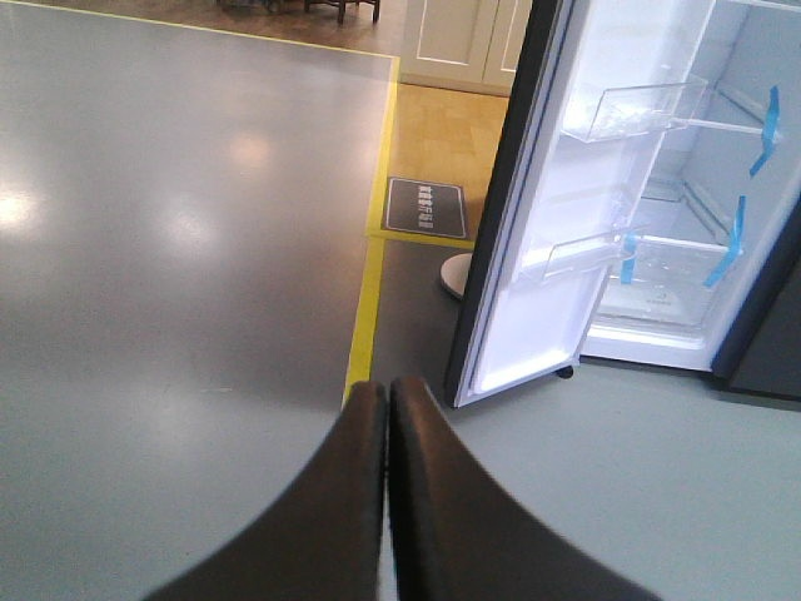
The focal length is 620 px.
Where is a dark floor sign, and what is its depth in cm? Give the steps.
Location: (421, 207)
Edge pixels: (387, 202), (464, 212)
Apparent span = √((464 − 387)² + (212 − 202)²) = 78 px
True span ≈ 28.5 cm
Depth = focal length × true span / apparent span = 620 × 28.5 / 78 = 226.5 cm
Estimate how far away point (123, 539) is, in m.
1.058
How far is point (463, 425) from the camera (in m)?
1.363
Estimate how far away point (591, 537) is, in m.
1.160
